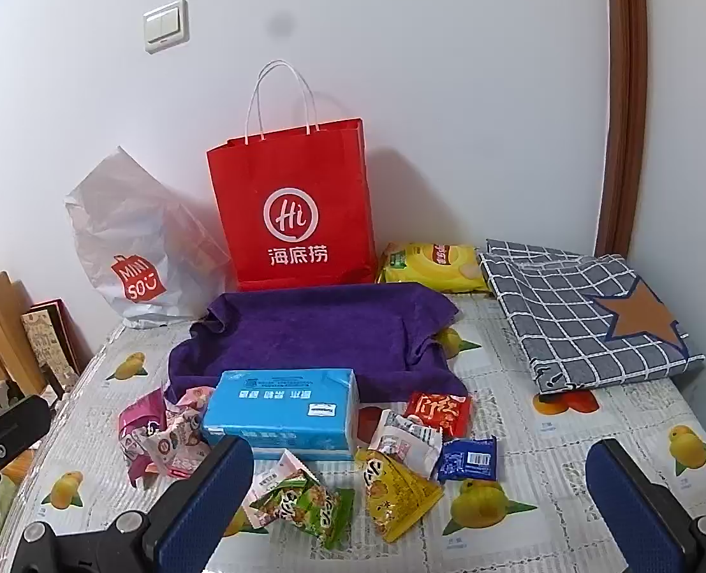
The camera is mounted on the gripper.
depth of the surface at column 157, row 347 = 0.59 m.
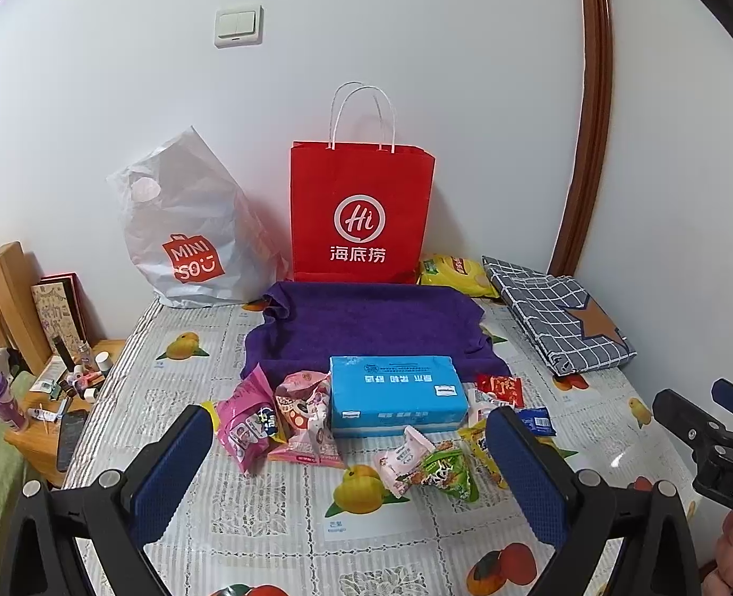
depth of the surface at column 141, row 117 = 0.45 m.
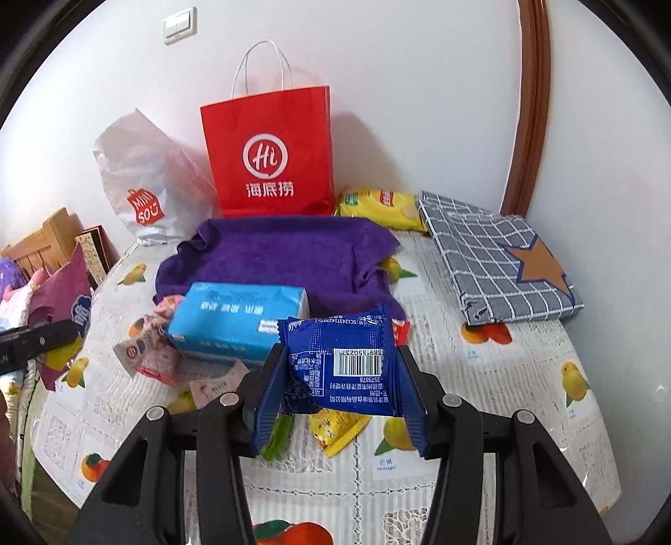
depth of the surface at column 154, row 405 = 0.22 m.
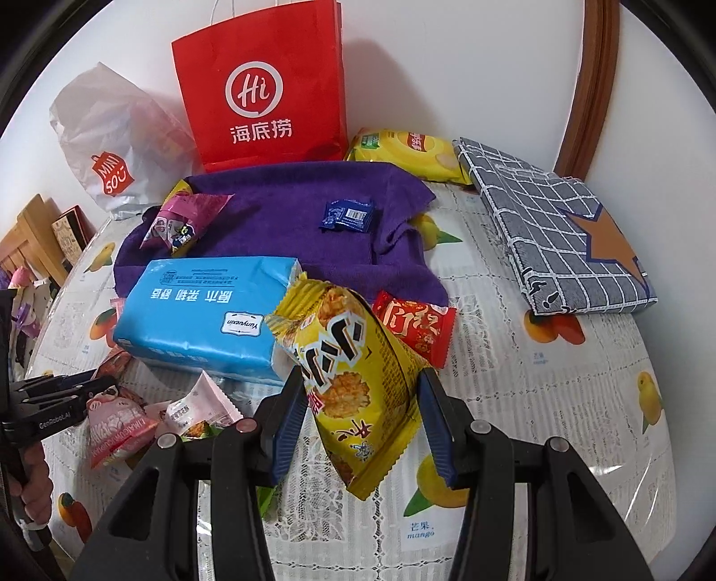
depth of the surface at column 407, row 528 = 0.13 m.
